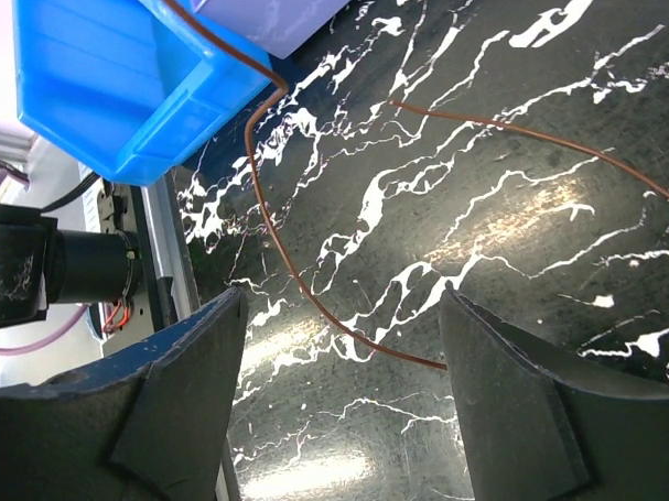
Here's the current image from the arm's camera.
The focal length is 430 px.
If the image is split into two equal columns numbered 0 and 1 from the left, which holds the bright blue bin at [120, 85], column 0 or column 1? Answer: column 0
With the camera held level facing north, which way from centre lies the bright blue bin at [120, 85], east or west? Answer: west
